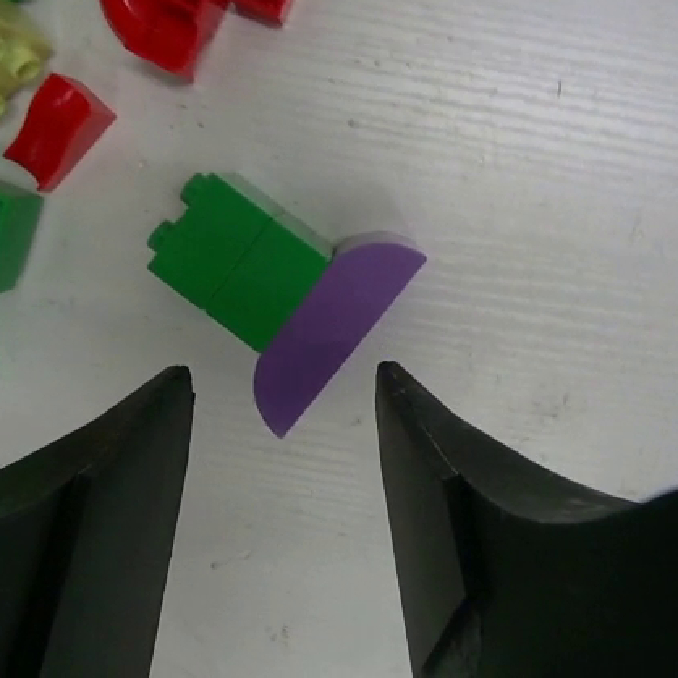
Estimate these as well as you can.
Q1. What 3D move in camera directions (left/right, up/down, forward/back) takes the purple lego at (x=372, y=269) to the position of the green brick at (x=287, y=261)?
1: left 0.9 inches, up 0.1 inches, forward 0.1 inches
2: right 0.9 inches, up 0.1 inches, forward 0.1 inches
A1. 1

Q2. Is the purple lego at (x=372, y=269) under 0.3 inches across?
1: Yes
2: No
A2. 2

